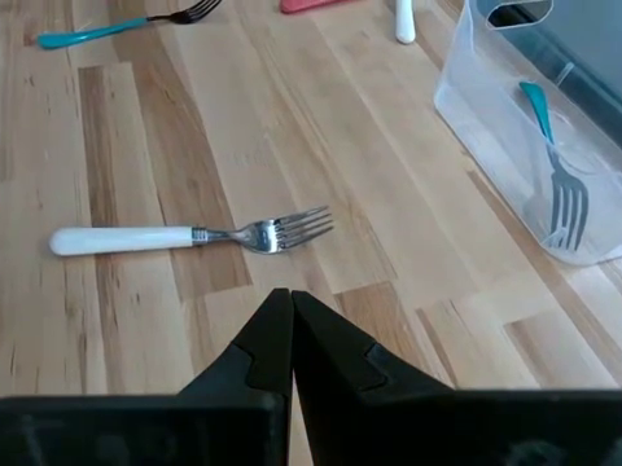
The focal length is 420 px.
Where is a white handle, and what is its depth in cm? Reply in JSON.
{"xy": [75, 241], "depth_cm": 25.0}
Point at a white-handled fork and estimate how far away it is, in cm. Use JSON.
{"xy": [268, 237], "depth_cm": 26.7}
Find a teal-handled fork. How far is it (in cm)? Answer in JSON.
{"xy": [53, 39], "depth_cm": 36.6}
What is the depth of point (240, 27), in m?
0.398
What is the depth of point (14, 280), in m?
0.242
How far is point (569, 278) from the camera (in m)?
0.265
